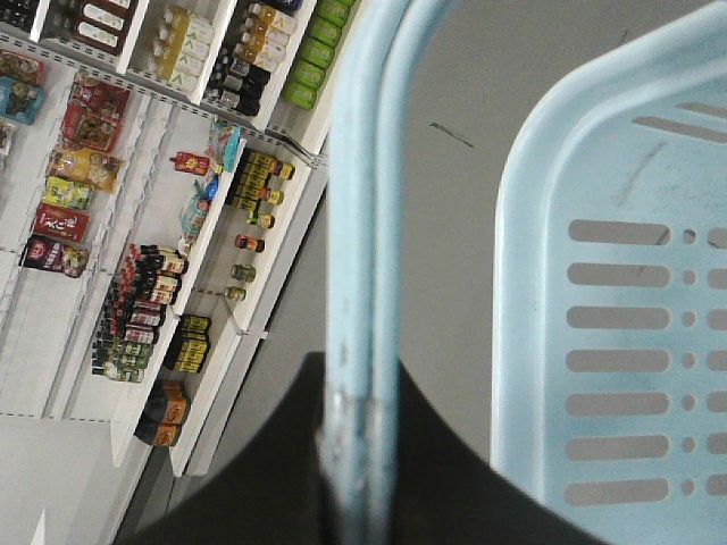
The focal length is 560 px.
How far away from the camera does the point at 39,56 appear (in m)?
2.264

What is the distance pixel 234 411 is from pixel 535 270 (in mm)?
2896

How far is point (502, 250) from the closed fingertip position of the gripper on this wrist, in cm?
12.3

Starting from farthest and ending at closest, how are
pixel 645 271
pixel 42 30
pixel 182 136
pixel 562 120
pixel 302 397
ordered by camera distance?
pixel 182 136 → pixel 42 30 → pixel 645 271 → pixel 562 120 → pixel 302 397

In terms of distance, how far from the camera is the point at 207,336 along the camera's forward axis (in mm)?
3018

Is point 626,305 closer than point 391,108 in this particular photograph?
No

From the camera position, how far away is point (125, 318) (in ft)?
8.714

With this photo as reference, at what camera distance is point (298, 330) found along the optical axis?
2.576m

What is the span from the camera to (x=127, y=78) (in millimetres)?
2422

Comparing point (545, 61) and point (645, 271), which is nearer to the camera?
point (645, 271)

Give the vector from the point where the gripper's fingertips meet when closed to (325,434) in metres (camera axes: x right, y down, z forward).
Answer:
(-0.004, -0.002, -0.036)

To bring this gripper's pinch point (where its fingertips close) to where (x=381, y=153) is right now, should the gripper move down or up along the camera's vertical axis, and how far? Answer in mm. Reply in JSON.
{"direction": "up", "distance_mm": 47}

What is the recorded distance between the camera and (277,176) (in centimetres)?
265.2

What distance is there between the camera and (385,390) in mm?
90

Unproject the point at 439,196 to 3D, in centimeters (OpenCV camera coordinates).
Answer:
(31.0, -18.4, 198.1)

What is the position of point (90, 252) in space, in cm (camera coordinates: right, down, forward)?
(-122.8, 1.6, 266.3)

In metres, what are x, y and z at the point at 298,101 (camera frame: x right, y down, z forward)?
(-0.244, -0.683, 2.600)

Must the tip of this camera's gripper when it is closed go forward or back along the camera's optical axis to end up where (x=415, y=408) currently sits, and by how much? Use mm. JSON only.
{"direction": "back", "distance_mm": 28}

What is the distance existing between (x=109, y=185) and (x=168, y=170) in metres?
0.270

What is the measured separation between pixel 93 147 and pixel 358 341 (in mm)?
2670

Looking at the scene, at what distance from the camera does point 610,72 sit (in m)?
0.185

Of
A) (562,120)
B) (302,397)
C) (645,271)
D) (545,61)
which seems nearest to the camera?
(302,397)

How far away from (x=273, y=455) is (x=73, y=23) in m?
2.368

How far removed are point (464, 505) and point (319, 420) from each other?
1.10 inches

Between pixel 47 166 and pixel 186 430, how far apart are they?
148.4 cm

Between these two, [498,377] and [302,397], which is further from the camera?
[498,377]

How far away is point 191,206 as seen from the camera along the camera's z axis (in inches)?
103.35
